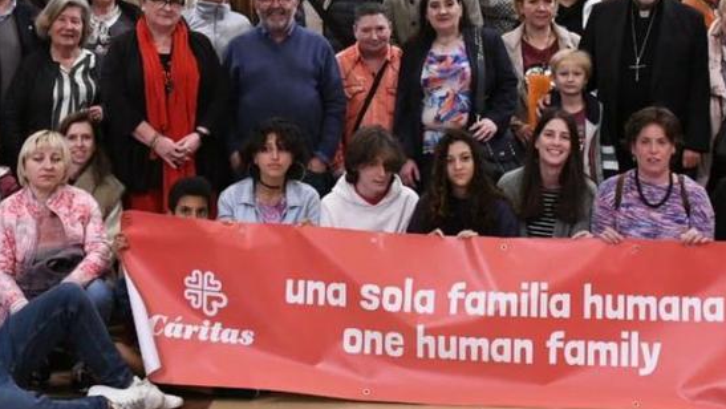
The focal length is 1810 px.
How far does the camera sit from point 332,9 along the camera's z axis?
9459mm

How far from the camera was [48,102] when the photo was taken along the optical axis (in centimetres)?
867

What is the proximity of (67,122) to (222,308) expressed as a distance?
135 cm

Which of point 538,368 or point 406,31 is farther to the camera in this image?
point 406,31

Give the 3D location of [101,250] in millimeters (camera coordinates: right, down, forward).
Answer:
(-1136, 198, 7902)

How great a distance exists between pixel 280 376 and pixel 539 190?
1.41 metres

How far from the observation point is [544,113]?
8.08m

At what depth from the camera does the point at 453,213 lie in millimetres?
7872

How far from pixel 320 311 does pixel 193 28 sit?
208 centimetres

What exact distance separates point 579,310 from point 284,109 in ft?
6.18

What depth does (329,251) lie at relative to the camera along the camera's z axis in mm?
7728

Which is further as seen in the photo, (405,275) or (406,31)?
(406,31)

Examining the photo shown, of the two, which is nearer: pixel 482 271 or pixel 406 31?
pixel 482 271

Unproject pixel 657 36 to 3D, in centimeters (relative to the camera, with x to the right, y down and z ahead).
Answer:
(142, -81, 867)

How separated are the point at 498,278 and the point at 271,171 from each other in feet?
3.66

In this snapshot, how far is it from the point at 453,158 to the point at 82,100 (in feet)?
6.46

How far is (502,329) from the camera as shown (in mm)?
7620

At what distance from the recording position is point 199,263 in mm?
7820

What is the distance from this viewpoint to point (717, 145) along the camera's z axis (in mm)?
8645

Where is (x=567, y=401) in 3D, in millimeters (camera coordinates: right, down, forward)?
(848, 817, 7540)

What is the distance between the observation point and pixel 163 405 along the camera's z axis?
24.7ft
